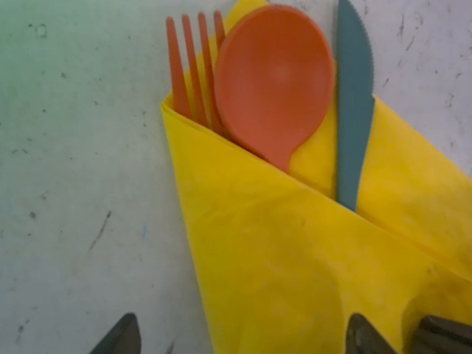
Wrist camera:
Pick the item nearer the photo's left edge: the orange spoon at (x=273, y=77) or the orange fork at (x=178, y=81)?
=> the orange fork
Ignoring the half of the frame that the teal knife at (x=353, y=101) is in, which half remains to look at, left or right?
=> left
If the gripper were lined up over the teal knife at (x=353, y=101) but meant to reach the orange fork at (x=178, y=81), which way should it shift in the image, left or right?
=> left
